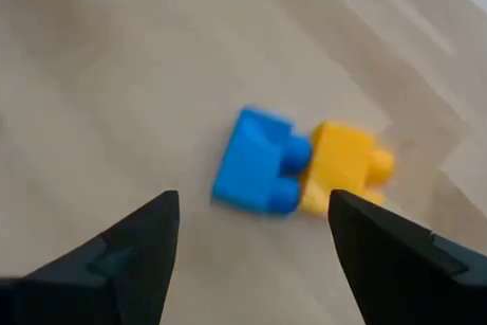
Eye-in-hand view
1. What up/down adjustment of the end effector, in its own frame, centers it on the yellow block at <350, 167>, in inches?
down: 1.5 in
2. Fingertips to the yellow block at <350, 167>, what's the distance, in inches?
5.7 in
